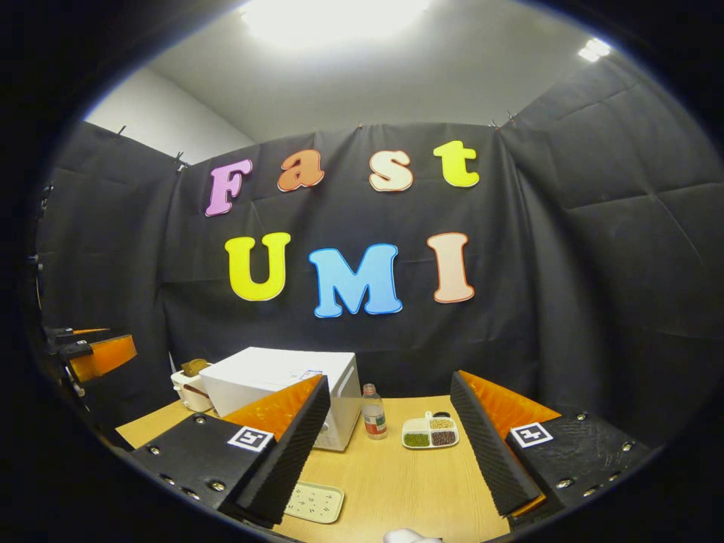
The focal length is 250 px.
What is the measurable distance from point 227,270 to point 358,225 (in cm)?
64.0

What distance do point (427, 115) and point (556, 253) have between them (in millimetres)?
2219

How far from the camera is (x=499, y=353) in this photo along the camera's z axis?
795mm

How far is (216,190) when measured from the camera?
101.7 centimetres

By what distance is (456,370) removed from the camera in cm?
82.1

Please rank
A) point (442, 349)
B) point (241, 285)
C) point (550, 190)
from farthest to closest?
point (241, 285) → point (442, 349) → point (550, 190)

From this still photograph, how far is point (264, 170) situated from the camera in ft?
3.417

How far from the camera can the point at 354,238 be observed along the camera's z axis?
95.5 centimetres

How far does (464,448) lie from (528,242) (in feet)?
2.826

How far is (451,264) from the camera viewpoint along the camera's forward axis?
88.9 cm

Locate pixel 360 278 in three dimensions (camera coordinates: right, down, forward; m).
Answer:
(-0.008, 0.032, 0.935)

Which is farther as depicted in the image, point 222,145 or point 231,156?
point 222,145

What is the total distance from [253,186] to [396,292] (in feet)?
2.907

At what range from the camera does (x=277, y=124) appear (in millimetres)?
2167

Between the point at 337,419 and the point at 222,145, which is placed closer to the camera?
the point at 337,419

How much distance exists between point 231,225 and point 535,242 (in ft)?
4.262

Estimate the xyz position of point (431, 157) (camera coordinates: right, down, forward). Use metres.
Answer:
(0.302, -0.594, 0.952)

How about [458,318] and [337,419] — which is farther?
[458,318]

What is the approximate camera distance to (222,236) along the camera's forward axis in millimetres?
998

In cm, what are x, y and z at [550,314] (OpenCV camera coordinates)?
(63.2, 16.4, 61.7)

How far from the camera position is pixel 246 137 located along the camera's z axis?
2.335 meters

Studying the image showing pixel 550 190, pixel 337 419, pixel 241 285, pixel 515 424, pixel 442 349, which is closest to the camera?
pixel 515 424

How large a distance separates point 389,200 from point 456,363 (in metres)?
0.799
